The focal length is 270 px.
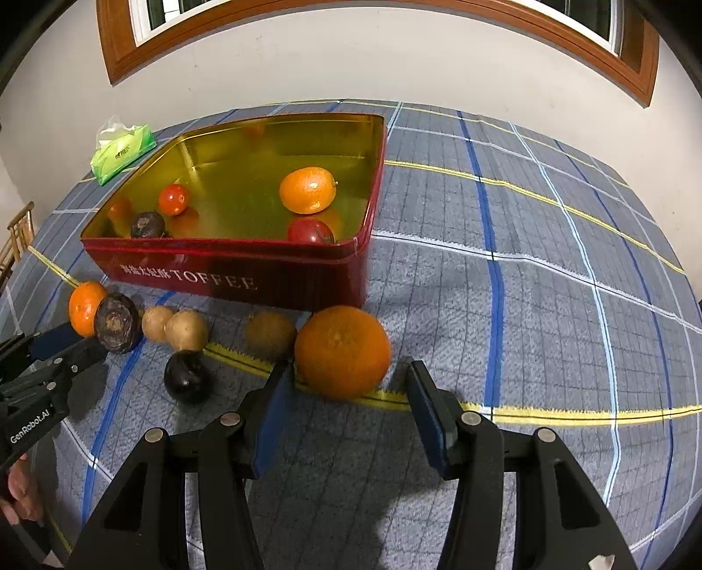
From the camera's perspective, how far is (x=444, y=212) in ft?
0.636

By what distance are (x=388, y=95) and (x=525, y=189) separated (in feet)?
1.367

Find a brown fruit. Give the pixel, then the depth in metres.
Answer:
(270, 336), 0.119 metres

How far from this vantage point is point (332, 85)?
0.460 metres

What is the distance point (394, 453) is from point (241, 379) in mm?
82

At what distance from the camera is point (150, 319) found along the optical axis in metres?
0.120

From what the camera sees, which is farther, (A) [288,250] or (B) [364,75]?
(B) [364,75]

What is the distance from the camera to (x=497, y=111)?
42.6 cm

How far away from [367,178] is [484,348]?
16.9 cm

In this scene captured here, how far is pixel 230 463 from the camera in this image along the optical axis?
5.5 centimetres

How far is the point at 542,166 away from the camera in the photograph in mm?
261

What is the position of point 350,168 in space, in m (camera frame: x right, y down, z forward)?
(0.000, -0.119, 0.230)

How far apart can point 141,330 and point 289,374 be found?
113mm

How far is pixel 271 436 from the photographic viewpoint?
0.078 meters

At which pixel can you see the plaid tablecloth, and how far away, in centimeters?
(549, 272), 15.9 centimeters

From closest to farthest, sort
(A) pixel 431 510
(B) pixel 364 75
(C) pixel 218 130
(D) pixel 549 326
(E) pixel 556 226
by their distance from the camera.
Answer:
(A) pixel 431 510
(D) pixel 549 326
(E) pixel 556 226
(C) pixel 218 130
(B) pixel 364 75

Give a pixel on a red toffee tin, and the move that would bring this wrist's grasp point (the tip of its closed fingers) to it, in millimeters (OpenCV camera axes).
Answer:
(228, 274), offset (-64, -48, 0)

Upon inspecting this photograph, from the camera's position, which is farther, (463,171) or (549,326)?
(463,171)

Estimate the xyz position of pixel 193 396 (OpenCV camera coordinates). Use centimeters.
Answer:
(-7.5, 4.8, 10.7)

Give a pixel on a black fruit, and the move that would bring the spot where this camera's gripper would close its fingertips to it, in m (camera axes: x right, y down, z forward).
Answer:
[188, 376], offset (-0.077, 0.001, -0.022)

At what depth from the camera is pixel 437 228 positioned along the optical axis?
18.3 cm
